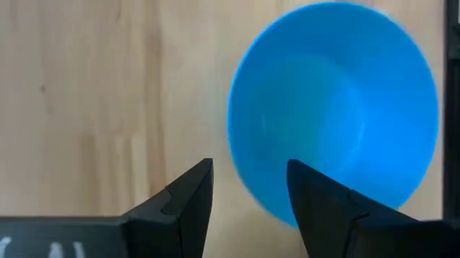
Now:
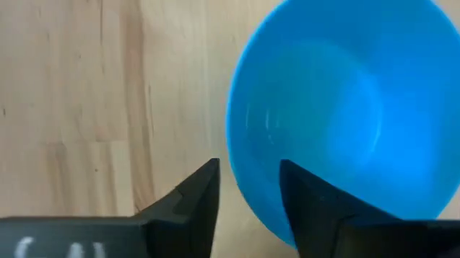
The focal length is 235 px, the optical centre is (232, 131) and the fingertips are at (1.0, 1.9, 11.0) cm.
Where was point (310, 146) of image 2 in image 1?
[303, 144]
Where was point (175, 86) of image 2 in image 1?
[185, 90]
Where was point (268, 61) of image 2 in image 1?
[266, 71]
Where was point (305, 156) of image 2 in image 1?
[298, 152]
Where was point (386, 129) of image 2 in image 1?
[369, 131]
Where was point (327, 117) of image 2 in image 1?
[318, 120]
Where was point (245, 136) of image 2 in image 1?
[244, 134]
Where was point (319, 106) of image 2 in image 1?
[311, 110]
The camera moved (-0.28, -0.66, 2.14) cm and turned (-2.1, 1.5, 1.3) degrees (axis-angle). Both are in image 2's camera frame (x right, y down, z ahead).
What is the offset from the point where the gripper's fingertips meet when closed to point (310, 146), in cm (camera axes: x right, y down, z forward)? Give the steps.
In image 1: (303, 144)
Lens distortion: small
Without the rotation = (303, 144) rotated by (2.1, -1.5, -1.3) degrees = (296, 134)
Disparity in x = 296 − 310 = -14 px
Pixels from centre = 296 − 232 = 64 px
Depth = (focal length × move right − pixels from centre × move ahead) / disparity = (235 × (-0.28) − 64 × 2.14) / (-14) = (-65.8 − 136.96) / (-14) = -202.76 / (-14) = 14.5 cm
Right of the camera = (x − centre x) × depth / focal length = (310 − 232) × 14.5 / 235 = 4.8 cm
Down from the camera = (y − centre y) × depth / focal length = (146 − 131) × 14.5 / 235 = 0.9 cm
Offset = (right, down, depth) − fingertips = (4.8, 0.9, 14.5) − (1.0, 1.9, 11.0) = (3.8, -1.0, 3.5) cm
Between the fingers? no
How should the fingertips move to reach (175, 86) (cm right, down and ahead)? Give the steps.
In image 1: (185, 90)
Lens distortion: small
Without the rotation = (185, 90) rotated by (2.1, -1.5, -1.3) degrees = (177, 82)
Disparity in y = 82 − 86 = -4 px, too small to triangulate
Depth ≈ 12.6 cm
Right of the camera = (x − centre x) × depth / focal length = (175 − 232) × 12.6 / 235 = -3.1 cm
Down from the camera = (y − centre y) × depth / focal length = (86 − 131) × 12.6 / 235 = -2.4 cm
Offset = (right, down, depth) − fingertips = (-3.1, -2.4, 12.6) − (1.0, 1.9, 11.0) = (-4.1, -4.3, 1.6) cm
Between the fingers? no
